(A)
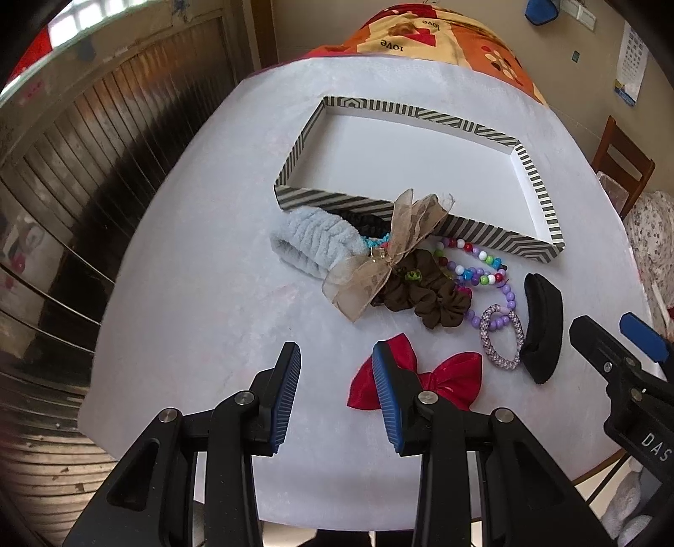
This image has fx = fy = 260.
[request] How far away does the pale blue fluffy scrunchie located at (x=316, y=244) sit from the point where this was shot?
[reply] ~8.2 inches
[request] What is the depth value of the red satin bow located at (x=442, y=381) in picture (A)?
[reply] ~6.8 inches
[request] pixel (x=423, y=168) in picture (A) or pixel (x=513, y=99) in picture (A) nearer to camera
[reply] Pixel (x=423, y=168) in picture (A)
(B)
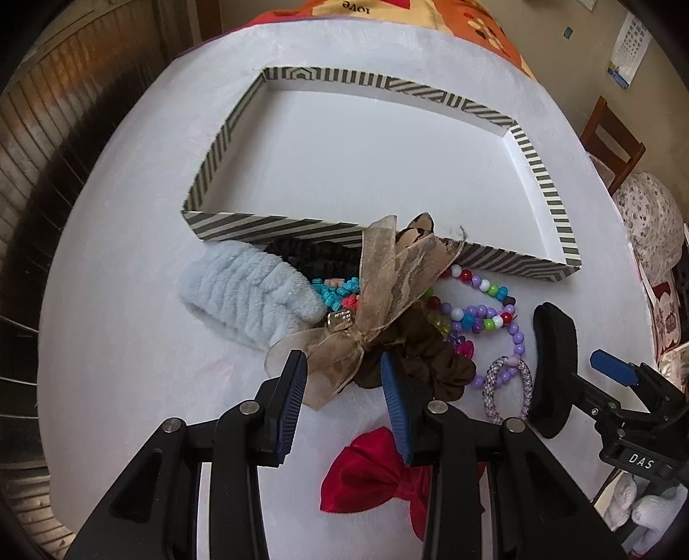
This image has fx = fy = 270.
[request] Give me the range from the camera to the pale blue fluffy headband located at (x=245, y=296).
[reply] ~5.1 inches
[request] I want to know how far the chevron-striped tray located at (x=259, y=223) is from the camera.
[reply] ~6.0 inches
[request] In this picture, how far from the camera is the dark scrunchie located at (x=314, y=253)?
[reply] ~6.6 inches
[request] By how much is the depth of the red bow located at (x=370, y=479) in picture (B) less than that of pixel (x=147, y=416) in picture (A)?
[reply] 1.9 inches
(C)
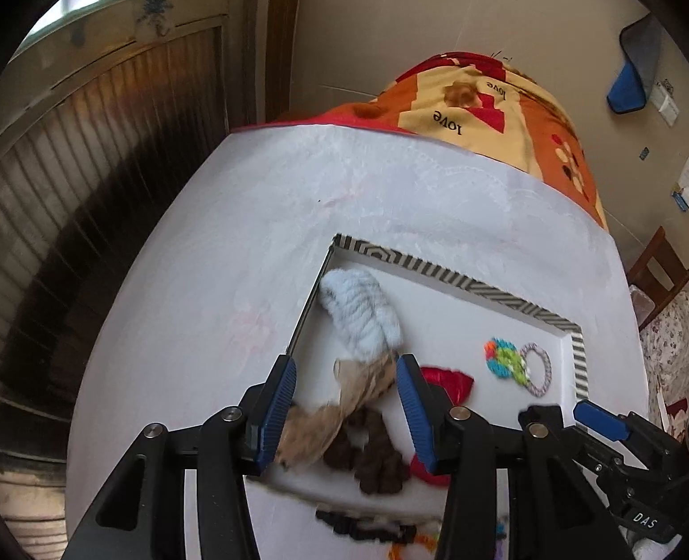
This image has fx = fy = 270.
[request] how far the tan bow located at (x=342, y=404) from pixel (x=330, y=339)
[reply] ~2.7 inches
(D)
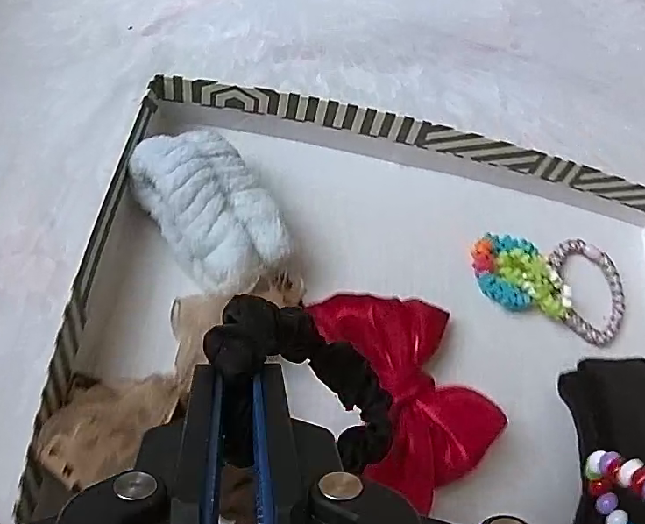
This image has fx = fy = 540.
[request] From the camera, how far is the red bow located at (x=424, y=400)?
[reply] ~8.9 inches
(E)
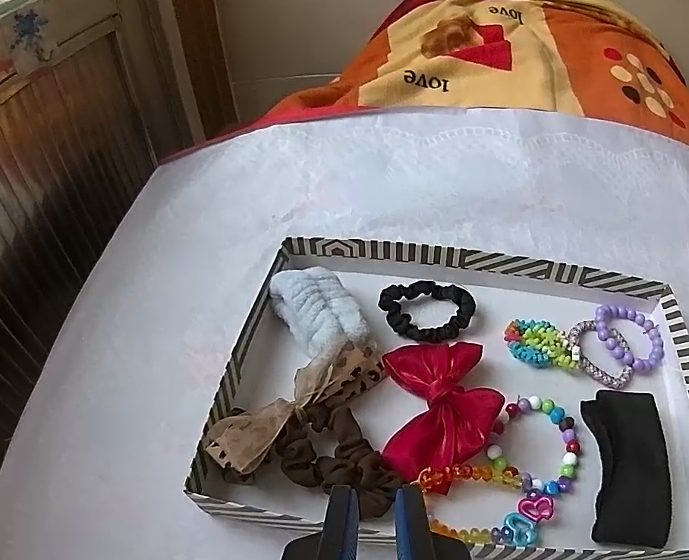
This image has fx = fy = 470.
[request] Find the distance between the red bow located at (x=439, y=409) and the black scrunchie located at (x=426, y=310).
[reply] ~4.0 inches
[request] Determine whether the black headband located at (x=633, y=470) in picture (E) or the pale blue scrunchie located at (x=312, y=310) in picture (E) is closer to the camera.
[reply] The black headband
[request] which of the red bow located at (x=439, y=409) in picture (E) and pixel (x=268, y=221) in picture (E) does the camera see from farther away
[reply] Pixel (x=268, y=221) in picture (E)
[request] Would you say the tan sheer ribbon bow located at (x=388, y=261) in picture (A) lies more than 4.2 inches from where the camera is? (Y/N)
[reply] Y
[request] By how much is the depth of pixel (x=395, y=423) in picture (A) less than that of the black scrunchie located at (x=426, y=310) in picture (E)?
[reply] 11.5 inches
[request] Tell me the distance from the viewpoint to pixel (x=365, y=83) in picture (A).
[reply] ~15.0 inches
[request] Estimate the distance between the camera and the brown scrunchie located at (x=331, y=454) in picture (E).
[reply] ~10.6 inches
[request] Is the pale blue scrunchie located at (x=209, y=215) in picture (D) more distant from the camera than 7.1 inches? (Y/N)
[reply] Y
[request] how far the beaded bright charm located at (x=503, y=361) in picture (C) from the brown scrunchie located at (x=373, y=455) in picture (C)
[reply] ~6.5 inches
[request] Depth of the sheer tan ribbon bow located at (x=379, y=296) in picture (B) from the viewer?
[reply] ~4.5 inches
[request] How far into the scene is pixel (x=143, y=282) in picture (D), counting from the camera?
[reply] ~9.7 inches
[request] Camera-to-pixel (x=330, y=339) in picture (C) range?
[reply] ~9.4 inches
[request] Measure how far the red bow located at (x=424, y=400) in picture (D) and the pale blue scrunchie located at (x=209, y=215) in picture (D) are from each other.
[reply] ~4.8 inches
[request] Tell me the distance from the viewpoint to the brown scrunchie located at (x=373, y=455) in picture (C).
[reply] ~6.8 inches
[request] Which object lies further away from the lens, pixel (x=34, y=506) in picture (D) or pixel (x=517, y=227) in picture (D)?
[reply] Pixel (x=517, y=227) in picture (D)
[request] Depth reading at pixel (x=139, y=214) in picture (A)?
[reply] ~14.3 inches
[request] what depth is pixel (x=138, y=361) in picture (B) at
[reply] ~5.5 inches
